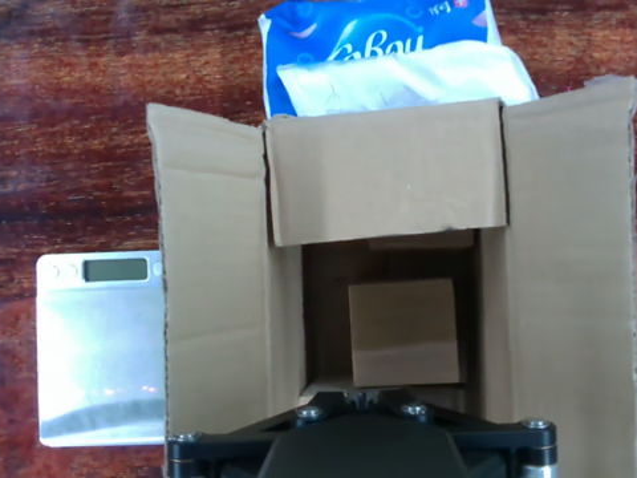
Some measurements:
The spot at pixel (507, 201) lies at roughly 261 millimeters from the camera.
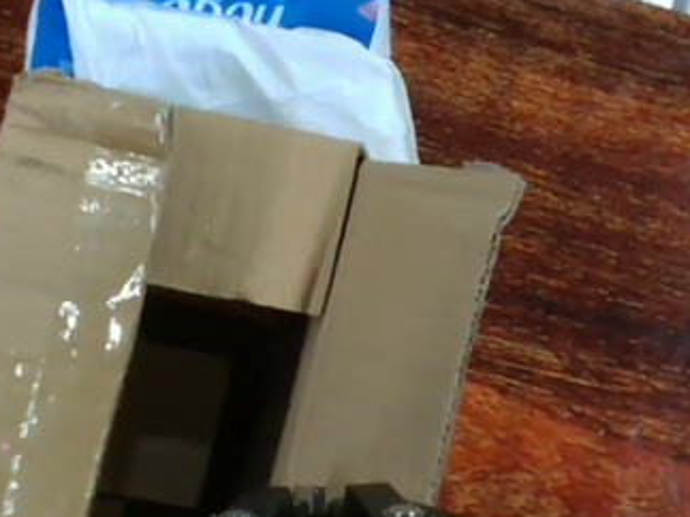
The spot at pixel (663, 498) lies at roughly 466 millimeters from the camera.
